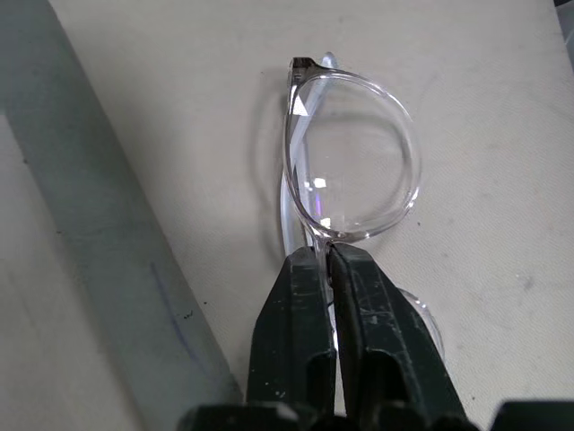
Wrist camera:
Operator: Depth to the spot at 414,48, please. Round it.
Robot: The depth is 14 cm.
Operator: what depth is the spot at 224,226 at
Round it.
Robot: I'd say 13 cm.
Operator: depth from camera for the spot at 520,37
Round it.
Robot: Estimated at 14 cm.
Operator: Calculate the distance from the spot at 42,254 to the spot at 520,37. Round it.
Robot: I'd say 20 cm.
